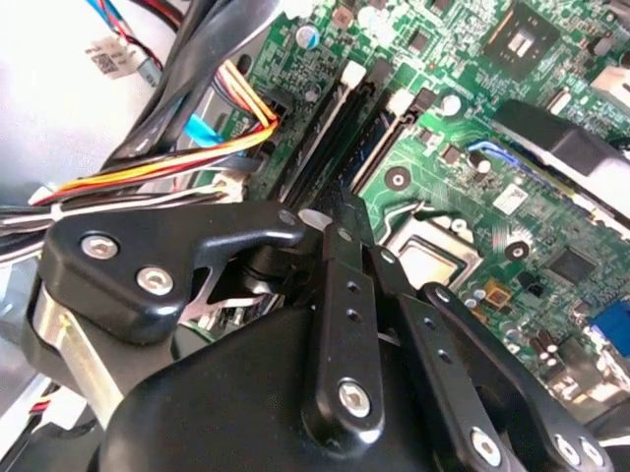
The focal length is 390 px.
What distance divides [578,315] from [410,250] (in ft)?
0.357

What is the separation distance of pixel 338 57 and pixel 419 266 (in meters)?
0.107

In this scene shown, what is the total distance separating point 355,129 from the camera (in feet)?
0.542

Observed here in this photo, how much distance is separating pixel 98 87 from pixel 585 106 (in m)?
0.215

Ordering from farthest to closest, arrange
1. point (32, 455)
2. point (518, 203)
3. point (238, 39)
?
point (32, 455) > point (518, 203) > point (238, 39)

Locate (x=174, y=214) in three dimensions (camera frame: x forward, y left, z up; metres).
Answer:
(0.093, 0.033, 0.004)

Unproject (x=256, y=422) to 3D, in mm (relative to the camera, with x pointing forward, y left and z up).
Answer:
(61, 9, -30)

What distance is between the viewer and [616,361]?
0.209 metres

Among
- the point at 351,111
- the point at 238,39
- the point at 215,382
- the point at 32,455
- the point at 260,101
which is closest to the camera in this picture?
the point at 215,382

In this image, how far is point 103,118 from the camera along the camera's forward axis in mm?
188

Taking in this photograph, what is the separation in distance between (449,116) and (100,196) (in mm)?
141

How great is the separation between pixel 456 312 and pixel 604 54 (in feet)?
0.398

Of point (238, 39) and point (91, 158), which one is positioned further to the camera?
point (91, 158)

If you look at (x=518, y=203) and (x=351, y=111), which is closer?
(x=351, y=111)

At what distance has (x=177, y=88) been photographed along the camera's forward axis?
10.6 centimetres

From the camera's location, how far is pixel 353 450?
0.061 m

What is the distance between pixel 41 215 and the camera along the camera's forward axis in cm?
13.1

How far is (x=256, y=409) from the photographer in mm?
63

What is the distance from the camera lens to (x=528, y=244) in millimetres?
195

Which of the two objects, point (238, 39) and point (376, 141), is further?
point (376, 141)

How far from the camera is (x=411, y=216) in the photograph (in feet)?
0.608

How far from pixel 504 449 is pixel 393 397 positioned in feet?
0.068

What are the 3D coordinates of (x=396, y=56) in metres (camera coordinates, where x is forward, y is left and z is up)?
(0.156, -0.033, 0.071)
